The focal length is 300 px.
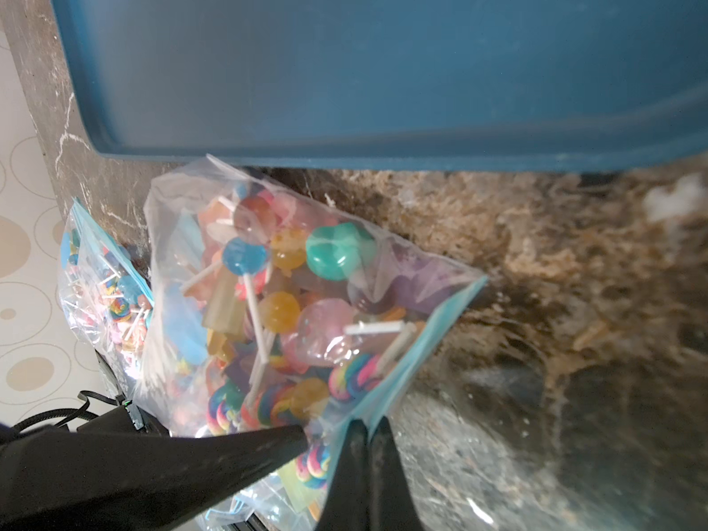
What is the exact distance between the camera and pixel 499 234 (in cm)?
7.7

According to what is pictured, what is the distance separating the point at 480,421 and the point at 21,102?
2.534 ft

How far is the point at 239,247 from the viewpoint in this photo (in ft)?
0.377

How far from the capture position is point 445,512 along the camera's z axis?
11.3 cm

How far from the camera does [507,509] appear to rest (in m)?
0.095

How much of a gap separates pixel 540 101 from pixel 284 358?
10.3cm

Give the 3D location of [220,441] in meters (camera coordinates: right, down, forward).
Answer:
(-0.044, 0.054, 0.102)

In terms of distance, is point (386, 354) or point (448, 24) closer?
point (448, 24)

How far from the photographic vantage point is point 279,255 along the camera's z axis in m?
0.107

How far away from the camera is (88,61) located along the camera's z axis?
23.5 cm

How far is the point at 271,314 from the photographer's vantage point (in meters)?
0.110

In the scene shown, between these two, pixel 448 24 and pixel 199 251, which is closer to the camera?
pixel 448 24

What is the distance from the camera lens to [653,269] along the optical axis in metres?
0.059

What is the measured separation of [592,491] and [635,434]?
21 mm

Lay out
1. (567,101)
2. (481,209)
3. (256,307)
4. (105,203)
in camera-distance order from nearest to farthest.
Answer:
1. (567,101)
2. (481,209)
3. (256,307)
4. (105,203)

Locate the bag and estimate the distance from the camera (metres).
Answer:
(266, 299), 0.111 metres

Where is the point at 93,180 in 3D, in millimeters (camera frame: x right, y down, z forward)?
(-279, -85, 333)

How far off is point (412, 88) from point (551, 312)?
64 mm
